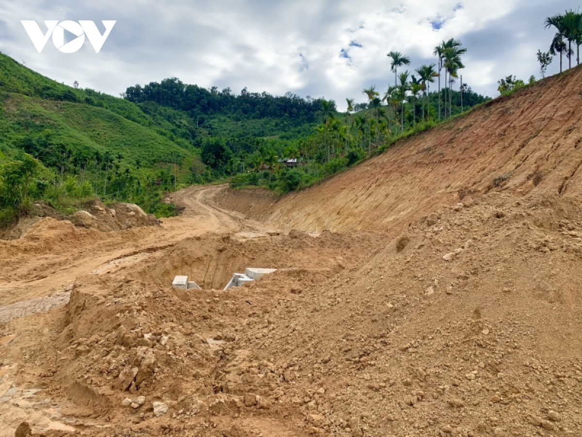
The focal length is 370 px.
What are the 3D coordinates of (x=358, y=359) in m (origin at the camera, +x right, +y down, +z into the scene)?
(0.75, 1.58, 4.16)

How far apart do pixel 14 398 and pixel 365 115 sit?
1529 inches

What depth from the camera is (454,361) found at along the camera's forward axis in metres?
3.60

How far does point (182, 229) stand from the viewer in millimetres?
21578

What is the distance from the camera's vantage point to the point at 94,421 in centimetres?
388

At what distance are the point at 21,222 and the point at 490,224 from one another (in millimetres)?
17701

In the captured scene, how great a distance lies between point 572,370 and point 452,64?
27.9m

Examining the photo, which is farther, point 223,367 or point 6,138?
point 6,138

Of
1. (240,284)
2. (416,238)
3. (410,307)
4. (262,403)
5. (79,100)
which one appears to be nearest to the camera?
(262,403)

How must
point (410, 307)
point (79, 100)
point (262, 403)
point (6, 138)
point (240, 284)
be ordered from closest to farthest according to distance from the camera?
point (262, 403) < point (410, 307) < point (240, 284) < point (6, 138) < point (79, 100)

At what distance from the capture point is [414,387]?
3486mm

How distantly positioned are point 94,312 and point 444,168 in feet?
54.9

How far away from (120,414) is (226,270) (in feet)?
25.1

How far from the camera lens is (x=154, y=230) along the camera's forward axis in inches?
778

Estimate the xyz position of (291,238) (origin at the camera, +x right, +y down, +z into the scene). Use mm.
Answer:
(26, 707, 13008)

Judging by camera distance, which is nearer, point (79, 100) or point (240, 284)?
point (240, 284)

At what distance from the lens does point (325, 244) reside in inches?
499

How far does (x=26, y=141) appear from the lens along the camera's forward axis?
4000 centimetres

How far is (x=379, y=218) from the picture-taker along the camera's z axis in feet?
59.6

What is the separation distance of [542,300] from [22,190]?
62.4 feet

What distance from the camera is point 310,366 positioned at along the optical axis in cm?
436

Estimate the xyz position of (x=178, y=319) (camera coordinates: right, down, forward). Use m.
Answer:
(-1.92, 1.73, 6.34)

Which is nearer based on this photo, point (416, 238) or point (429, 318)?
point (429, 318)
